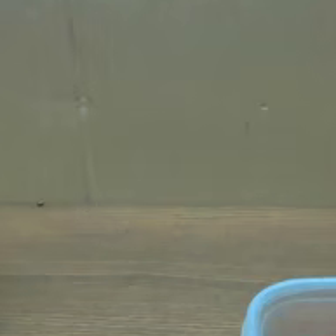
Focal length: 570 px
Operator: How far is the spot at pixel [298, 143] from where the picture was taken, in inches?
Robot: Approximately 23.5 inches.
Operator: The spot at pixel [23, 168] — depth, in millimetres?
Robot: That's 648 millimetres.
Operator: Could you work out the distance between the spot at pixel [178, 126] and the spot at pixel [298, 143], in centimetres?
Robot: 12.8 centimetres
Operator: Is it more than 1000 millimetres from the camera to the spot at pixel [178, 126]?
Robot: no
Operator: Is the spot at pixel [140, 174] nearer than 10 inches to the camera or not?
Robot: no
